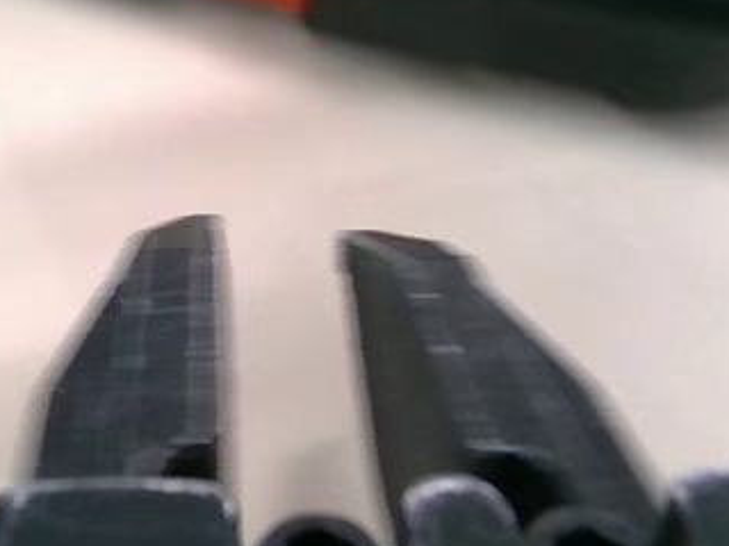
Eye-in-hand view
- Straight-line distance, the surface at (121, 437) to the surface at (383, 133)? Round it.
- Roughly 12 centimetres.
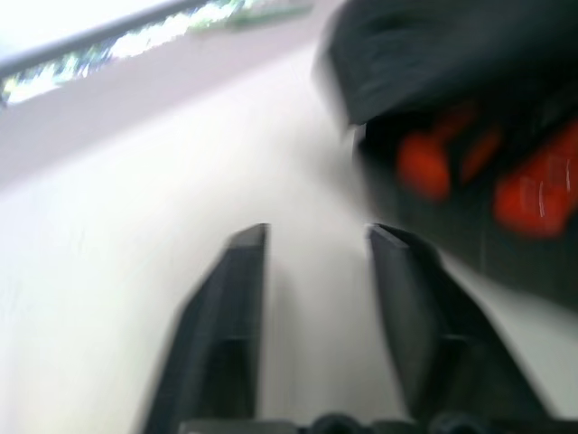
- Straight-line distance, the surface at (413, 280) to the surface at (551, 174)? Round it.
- Roughly 8 centimetres.
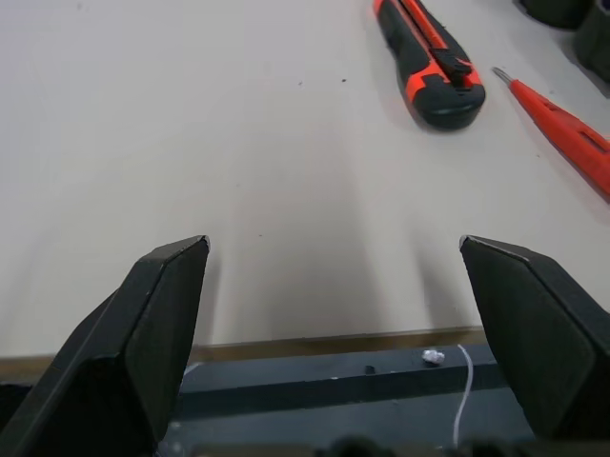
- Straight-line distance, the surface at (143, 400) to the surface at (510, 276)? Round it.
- Roughly 7 centimetres.
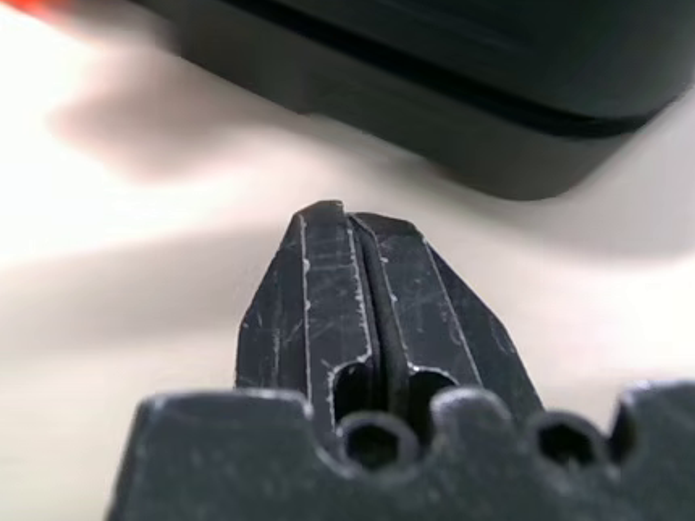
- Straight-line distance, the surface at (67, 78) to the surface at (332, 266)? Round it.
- Roughly 10 centimetres.
